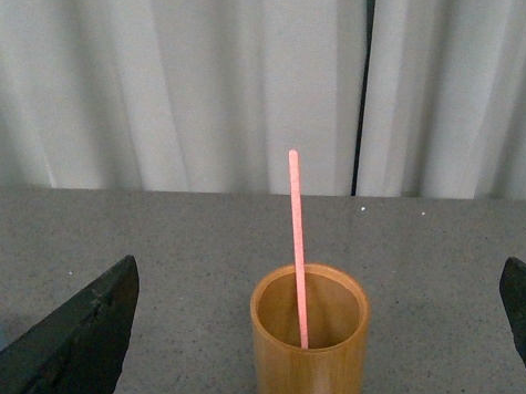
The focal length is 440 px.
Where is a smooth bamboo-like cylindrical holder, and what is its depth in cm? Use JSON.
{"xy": [309, 375], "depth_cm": 27.4}
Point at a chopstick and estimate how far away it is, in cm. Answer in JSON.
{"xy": [298, 231], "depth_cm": 31.4}
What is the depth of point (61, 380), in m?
0.07
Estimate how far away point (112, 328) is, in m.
0.09
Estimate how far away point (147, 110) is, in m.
0.61
